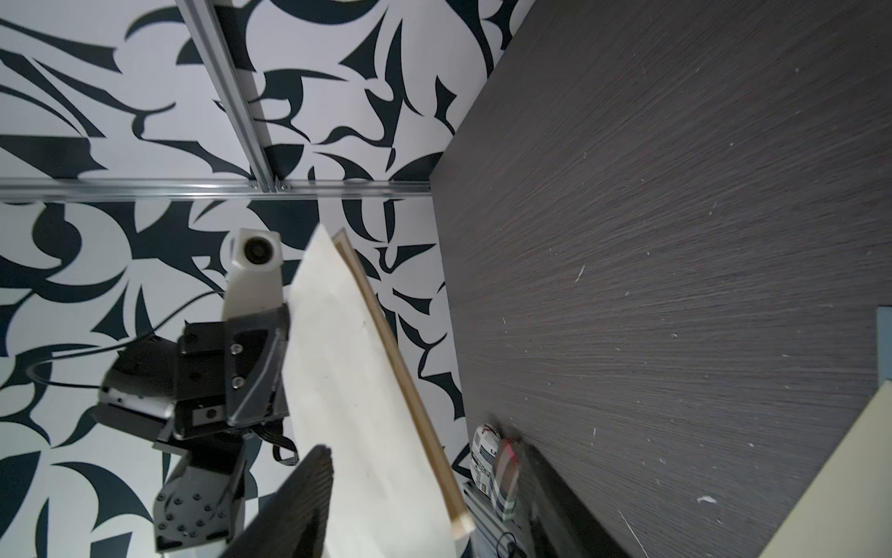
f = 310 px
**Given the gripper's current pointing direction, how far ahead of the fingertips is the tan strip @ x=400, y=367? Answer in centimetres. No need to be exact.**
3 cm.

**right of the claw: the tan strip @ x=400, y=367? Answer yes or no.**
No.

